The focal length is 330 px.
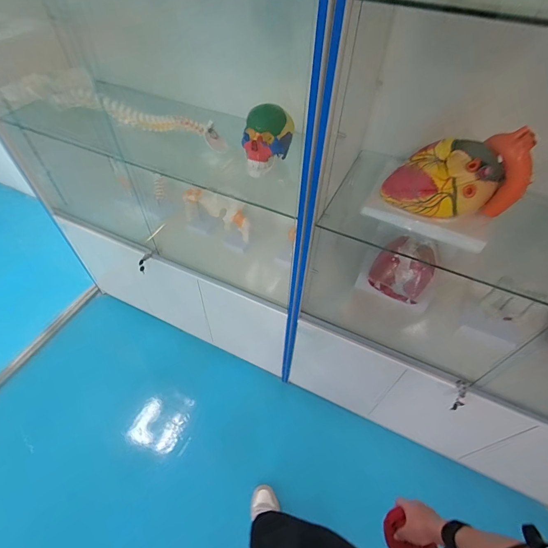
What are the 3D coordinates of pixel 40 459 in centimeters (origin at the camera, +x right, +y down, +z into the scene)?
(-111.6, 89.0, 152.6)

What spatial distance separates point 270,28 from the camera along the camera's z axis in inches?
42.35

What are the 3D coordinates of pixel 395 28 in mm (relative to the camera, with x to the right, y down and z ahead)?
(279, -564, 792)

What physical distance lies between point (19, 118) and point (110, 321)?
3.231 feet

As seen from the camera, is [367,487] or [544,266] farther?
[367,487]

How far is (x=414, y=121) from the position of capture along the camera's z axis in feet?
3.688

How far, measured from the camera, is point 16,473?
1484 millimetres

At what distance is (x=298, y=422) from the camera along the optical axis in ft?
4.897

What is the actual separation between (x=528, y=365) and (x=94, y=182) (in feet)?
5.657

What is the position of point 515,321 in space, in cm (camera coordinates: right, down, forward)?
(70.9, 14.2, 97.6)

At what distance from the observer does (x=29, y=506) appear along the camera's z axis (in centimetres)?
147.2

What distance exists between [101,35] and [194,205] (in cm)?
67.6

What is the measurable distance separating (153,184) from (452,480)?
172.2cm

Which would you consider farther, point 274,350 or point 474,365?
point 274,350

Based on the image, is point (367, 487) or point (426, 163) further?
point (367, 487)

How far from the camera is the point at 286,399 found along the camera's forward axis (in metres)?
1.523

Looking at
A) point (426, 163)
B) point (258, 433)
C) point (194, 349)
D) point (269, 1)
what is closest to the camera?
point (426, 163)

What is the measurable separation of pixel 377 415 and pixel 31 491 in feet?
5.367

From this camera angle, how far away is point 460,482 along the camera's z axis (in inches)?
50.76

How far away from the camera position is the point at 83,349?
1.675m

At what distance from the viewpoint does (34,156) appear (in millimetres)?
1266

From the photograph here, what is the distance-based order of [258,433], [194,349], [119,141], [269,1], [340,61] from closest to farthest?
[340,61] < [269,1] < [119,141] < [258,433] < [194,349]

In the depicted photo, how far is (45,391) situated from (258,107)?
1627 millimetres
